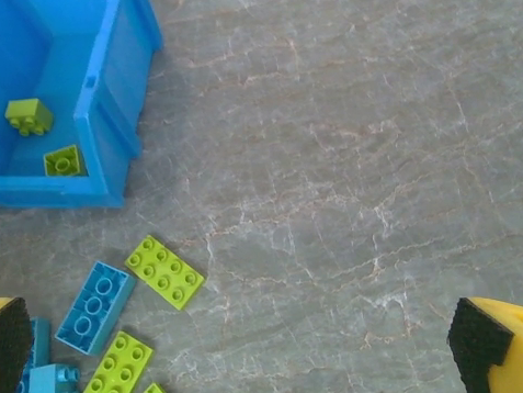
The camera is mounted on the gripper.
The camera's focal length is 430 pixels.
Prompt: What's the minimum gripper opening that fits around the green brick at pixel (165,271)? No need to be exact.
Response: Approximately 32 mm

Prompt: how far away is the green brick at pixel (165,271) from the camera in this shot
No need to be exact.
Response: Approximately 352 mm

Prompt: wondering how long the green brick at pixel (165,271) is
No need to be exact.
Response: Approximately 63 mm

